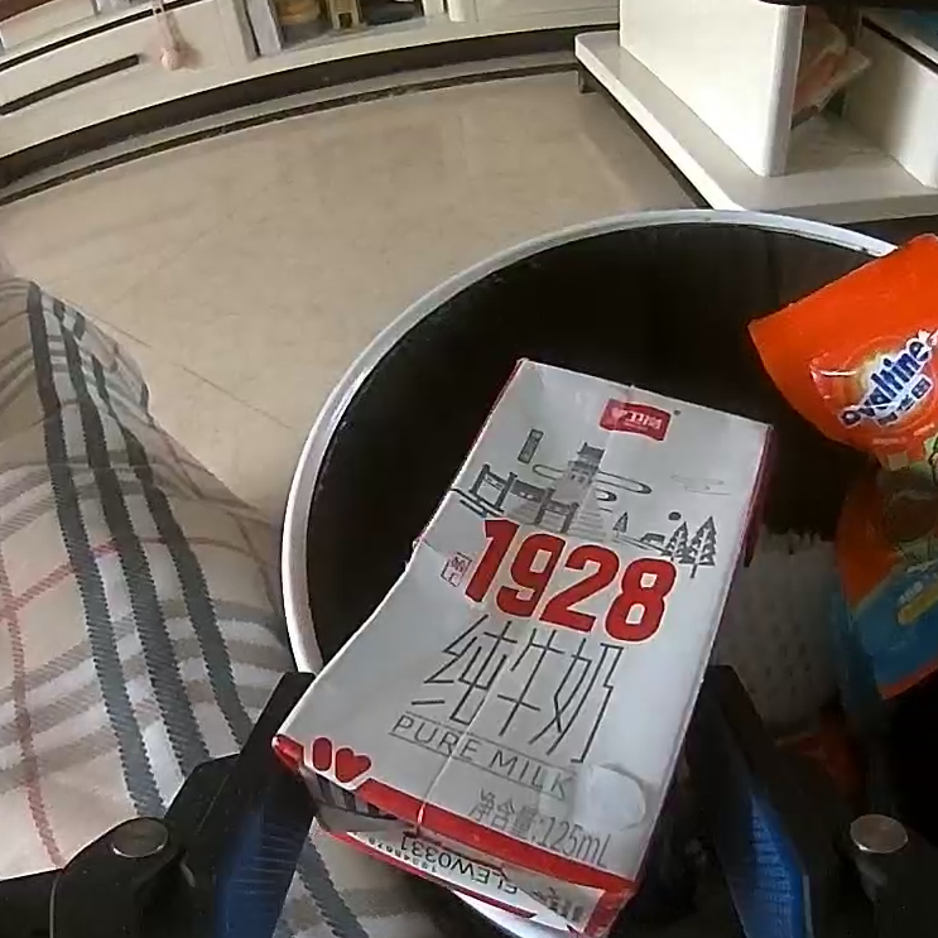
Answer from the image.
Out of the snack box near column 494, row 736 and the round black trash bin near column 648, row 297, which one is the farther away?
the round black trash bin
How about the snack box near column 494, row 736, does it exceed 3 inches across?
no
